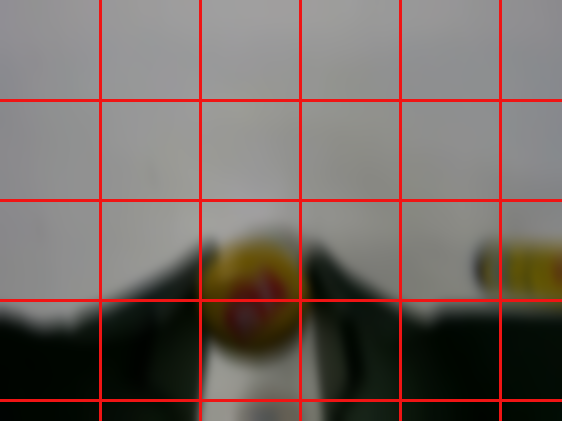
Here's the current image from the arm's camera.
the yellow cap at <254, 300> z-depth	0.096m.
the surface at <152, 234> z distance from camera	0.285m.
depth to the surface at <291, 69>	0.299m.
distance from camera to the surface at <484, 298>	0.272m.
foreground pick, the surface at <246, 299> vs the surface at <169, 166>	The surface at <246, 299>.
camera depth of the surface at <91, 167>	0.294m.
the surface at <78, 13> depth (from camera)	0.311m.
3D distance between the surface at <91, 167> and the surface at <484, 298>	0.344m.
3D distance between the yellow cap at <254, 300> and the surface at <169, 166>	0.223m.
